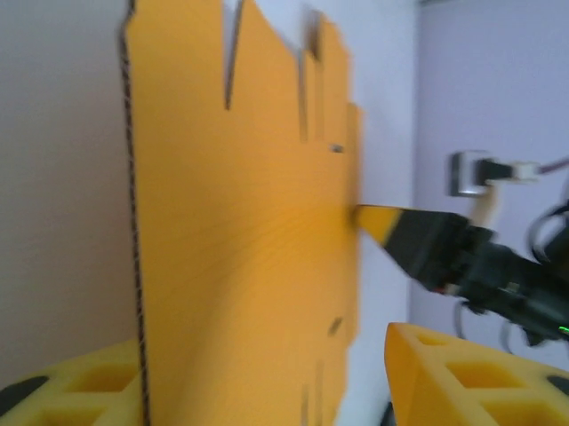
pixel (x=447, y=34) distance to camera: 69.3cm
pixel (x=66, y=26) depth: 9.4cm
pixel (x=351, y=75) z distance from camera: 32.1cm
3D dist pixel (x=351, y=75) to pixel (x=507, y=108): 48.3cm
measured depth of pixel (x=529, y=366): 6.6cm
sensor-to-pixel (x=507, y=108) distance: 64.1cm
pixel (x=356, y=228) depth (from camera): 34.7cm
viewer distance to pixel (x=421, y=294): 73.1cm
